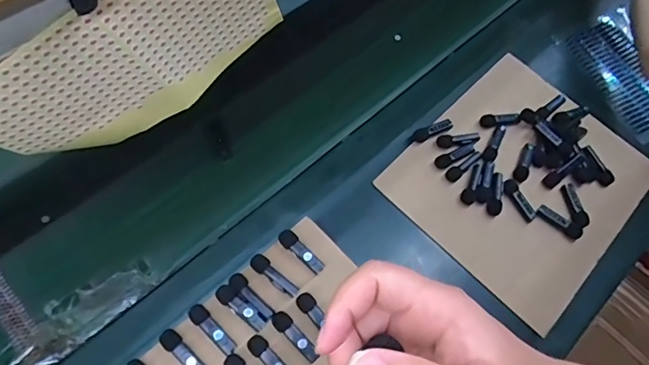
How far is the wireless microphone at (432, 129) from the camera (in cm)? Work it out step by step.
Edges: (411, 139), (451, 121)
Physical span across the view ≈ 6.6 cm
Span in the image = sqrt((451 - 411)^2 + (139 - 121)^2) = 44 px
Focal length ≈ 490 px
Distance from the camera = focal length * physical span / span in the image = 490 * 6.6 / 44 = 73.5 cm
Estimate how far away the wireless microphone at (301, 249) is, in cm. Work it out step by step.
Edges: (281, 232), (320, 271)
Physical span across the view ≈ 6.6 cm
Span in the image = sqrt((320 - 281)^2 + (271 - 232)^2) = 55 px
Distance from the camera = focal length * physical span / span in the image = 490 * 6.6 / 55 = 58.8 cm
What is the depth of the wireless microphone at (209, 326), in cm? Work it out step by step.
Edges: (191, 307), (233, 353)
Physical span across the view ≈ 6.7 cm
Span in the image = sqrt((233 - 191)^2 + (353 - 307)^2) = 62 px
Distance from the camera = focal length * physical span / span in the image = 490 * 6.7 / 62 = 53.0 cm
